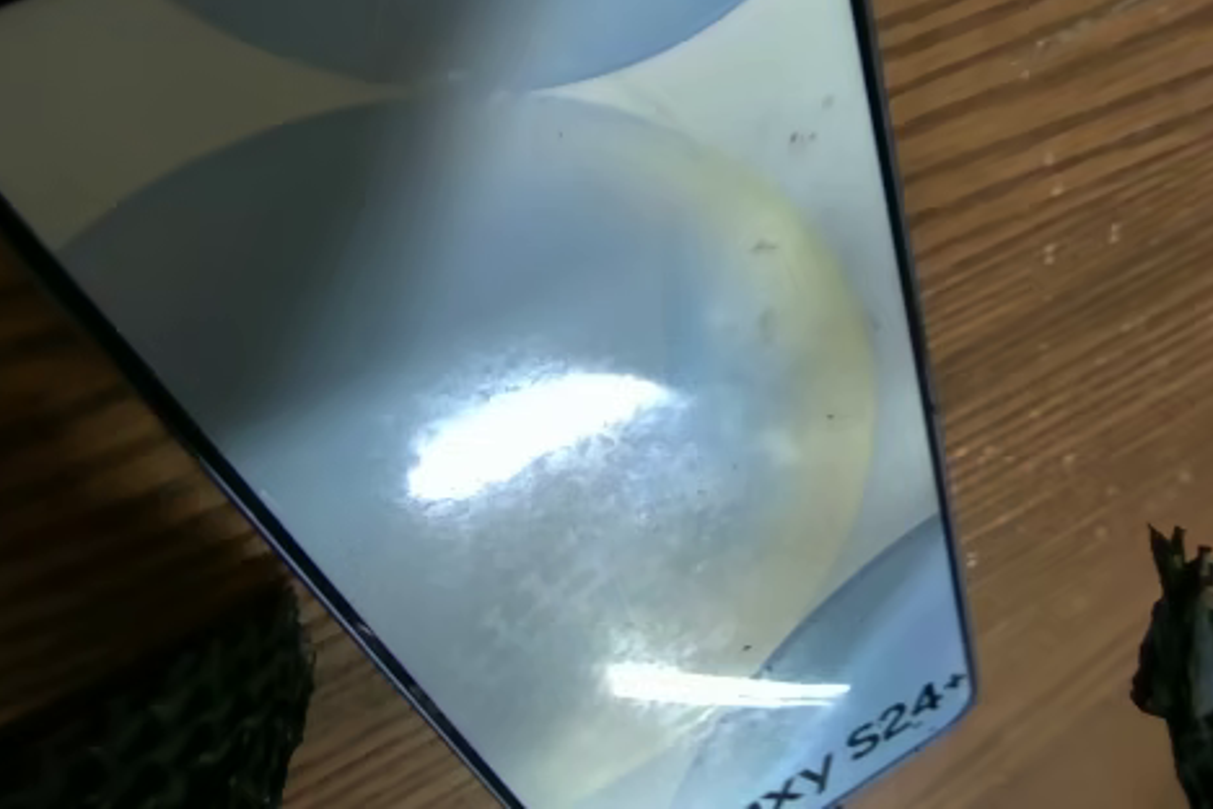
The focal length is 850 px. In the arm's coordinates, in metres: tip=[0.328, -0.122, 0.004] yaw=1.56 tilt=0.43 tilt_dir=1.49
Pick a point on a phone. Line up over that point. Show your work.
Phone: pixel (418, 143)
Where the gripper would land: (642, 557)
Offset right in the image ≈ -0.020 m
Offset up in the image ≈ 0.056 m
Image right, in the arm's axes = (cos(yaw), sin(yaw)) = (cos(1.56), sin(1.56)) = (0.011, 1.000)
Image up, in the arm's axes = (-sin(yaw), cos(yaw)) = (-1.000, 0.011)
Move = offset right * image right + offset up * image up = -0.020 * (0.011, 1.000) + 0.056 * (-1.000, 0.011) = (-0.056, -0.019) m
Goal = tip + move = (0.328, -0.122) + (-0.056, -0.019) = (0.272, -0.141) m
Distance to move = sqrt((-0.056)^2 + (-0.019)^2) = 0.059 m
Lined up before the move (within 0.02 m)? 0.059 >= 0.02, so no
